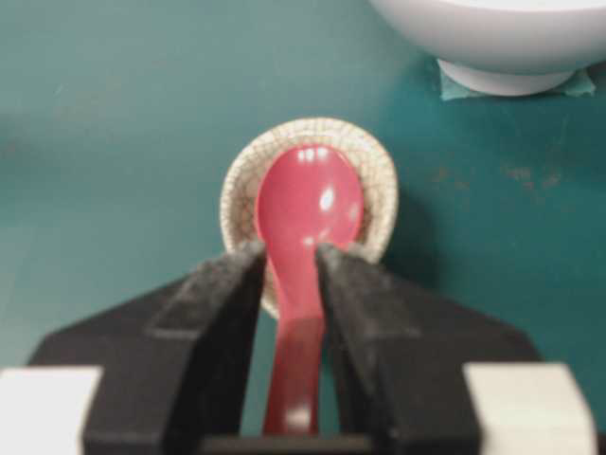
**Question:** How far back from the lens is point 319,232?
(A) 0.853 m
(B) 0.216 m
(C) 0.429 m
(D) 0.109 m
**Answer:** (B) 0.216 m

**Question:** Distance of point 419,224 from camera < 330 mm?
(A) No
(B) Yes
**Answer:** (B) Yes

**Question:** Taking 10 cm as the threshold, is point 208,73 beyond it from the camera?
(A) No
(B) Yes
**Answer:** (B) Yes

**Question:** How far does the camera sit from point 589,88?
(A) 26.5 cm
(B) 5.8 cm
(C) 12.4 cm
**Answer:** (A) 26.5 cm

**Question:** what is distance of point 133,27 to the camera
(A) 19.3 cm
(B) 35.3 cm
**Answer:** (B) 35.3 cm

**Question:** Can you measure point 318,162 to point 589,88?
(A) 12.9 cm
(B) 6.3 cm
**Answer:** (A) 12.9 cm

